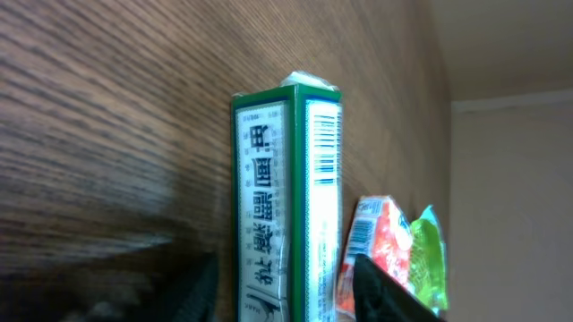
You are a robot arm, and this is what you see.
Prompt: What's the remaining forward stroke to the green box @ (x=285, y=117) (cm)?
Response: 0.9 centimeters

